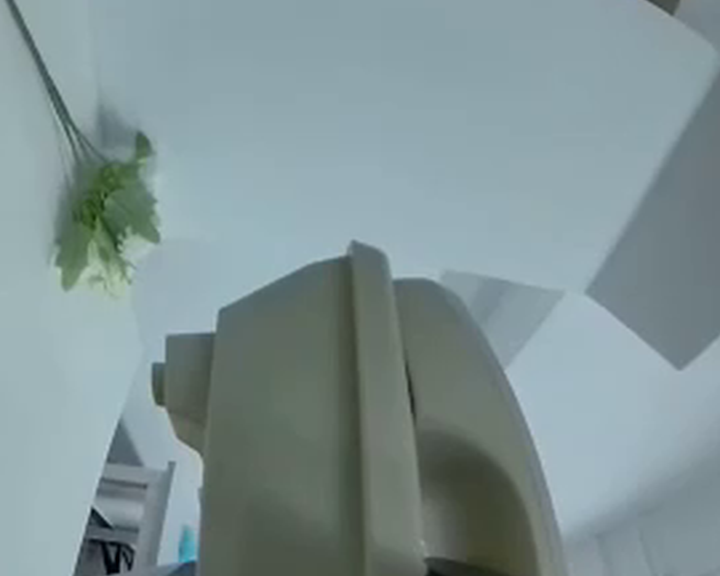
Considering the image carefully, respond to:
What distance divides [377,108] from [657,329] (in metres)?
0.485

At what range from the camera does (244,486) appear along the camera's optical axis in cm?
8.1

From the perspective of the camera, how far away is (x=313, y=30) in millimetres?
352

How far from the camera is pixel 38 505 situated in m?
0.249

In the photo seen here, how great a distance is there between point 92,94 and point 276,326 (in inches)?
15.38

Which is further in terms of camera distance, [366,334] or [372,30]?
[372,30]

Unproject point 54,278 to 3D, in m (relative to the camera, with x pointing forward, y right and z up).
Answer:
(0.295, -0.265, 0.018)

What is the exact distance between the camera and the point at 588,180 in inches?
18.79

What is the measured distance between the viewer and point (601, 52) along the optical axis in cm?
38.1

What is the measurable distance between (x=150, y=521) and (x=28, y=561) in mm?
767

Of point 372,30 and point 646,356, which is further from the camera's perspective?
point 646,356

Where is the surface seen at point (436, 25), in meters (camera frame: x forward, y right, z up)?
(0.360, 0.076, 0.248)

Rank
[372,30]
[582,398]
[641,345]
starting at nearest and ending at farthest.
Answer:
[372,30]
[641,345]
[582,398]

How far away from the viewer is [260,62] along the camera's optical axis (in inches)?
14.31

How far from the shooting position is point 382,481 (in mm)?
83

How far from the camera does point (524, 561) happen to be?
0.096 meters

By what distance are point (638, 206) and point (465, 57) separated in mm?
313

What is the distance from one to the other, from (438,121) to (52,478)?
526 mm

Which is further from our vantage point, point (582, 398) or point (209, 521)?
point (582, 398)

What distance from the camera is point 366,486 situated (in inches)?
3.20

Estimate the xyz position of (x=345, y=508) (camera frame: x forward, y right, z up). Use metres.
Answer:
(0.079, -0.002, -0.048)

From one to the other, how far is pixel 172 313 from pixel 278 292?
0.778m

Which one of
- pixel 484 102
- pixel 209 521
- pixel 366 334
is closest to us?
pixel 209 521
